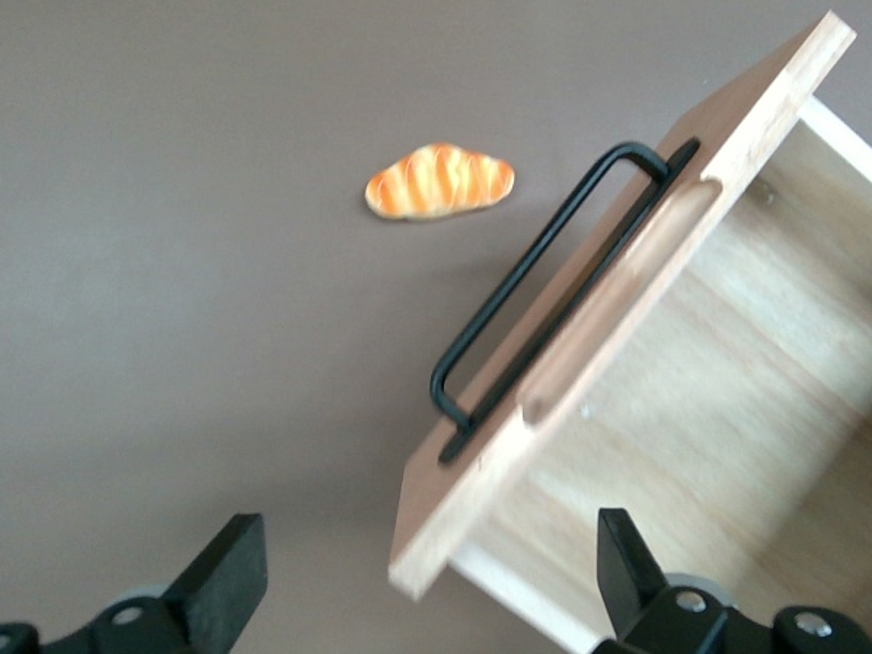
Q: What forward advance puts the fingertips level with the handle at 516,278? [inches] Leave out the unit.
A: 5
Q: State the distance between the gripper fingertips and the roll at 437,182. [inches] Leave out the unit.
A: 15
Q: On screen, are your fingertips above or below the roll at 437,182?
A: below
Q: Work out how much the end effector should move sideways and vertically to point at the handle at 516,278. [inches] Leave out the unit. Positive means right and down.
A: [1, -2]
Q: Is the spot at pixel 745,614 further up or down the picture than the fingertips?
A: down
